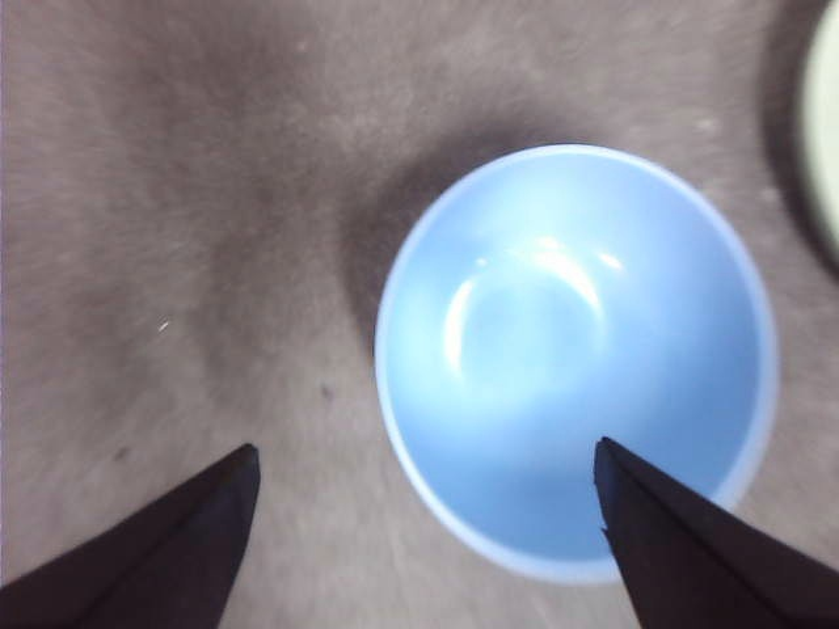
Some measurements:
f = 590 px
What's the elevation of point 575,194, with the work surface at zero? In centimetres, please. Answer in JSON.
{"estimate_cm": 3.9}
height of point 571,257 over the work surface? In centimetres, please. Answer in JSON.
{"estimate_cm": 1.8}
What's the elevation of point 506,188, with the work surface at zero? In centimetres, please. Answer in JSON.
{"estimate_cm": 4.4}
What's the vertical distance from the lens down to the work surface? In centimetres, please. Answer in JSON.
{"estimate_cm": 23.3}
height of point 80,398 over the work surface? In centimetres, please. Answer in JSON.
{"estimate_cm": 0.0}
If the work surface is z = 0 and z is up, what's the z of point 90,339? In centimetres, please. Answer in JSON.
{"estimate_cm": 0.0}
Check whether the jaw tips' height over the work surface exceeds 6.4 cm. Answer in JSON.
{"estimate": true}
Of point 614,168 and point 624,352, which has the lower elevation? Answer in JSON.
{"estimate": "point 624,352"}
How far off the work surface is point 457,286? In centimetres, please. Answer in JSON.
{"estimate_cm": 1.5}
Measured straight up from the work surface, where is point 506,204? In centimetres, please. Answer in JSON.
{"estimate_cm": 3.6}
